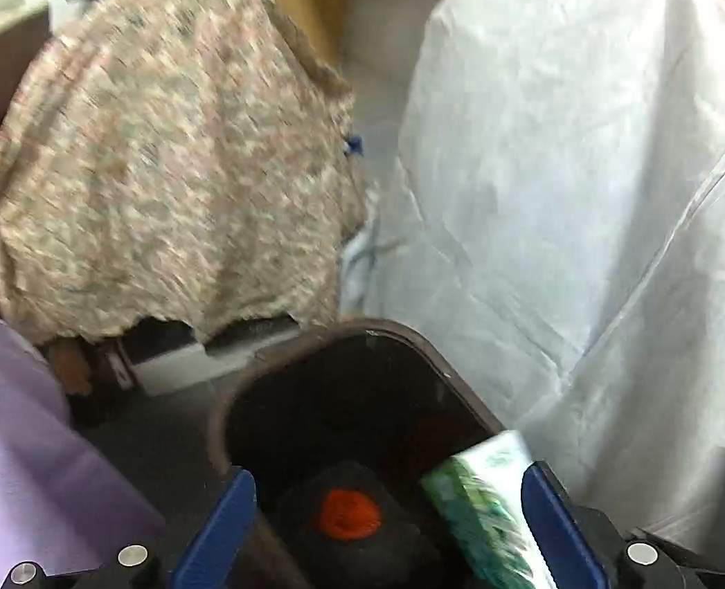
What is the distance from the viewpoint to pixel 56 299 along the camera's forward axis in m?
0.516

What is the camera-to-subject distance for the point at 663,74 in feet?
0.689

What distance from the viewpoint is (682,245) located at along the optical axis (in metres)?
0.219

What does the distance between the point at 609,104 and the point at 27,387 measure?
42.7 cm

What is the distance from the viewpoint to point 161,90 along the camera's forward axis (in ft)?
1.435

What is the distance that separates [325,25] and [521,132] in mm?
806

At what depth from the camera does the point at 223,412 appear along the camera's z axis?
31.1cm

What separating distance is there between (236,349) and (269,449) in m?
0.541

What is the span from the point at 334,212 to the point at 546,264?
1.474ft

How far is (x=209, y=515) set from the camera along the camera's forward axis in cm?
7.9

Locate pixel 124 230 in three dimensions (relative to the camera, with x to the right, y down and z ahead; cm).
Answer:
(-33.7, -10.2, 53.3)

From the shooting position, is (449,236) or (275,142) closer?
(449,236)

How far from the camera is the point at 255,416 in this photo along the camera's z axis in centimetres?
35.7

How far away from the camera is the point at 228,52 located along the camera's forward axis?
0.457m

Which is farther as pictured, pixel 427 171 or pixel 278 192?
pixel 278 192

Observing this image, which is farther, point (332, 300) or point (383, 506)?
point (332, 300)

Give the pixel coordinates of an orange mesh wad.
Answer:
[350, 513]

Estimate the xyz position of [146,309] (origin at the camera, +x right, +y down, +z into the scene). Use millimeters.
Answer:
(-358, 15, 641)
